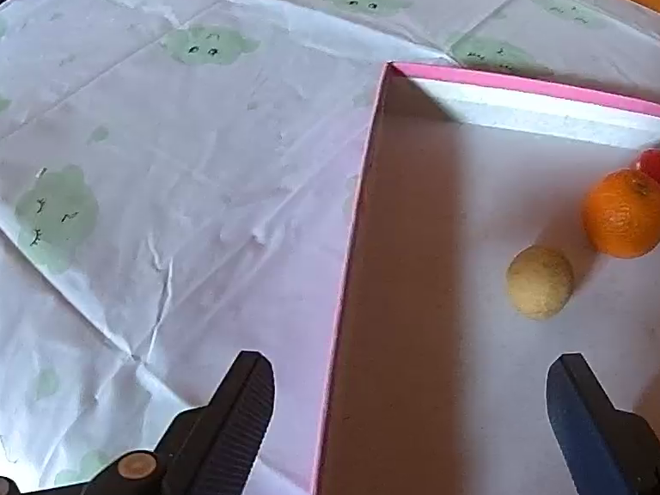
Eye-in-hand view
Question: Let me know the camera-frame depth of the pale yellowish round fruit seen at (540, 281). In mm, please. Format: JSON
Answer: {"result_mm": 185}

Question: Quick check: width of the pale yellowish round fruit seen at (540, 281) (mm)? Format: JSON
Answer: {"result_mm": 27}

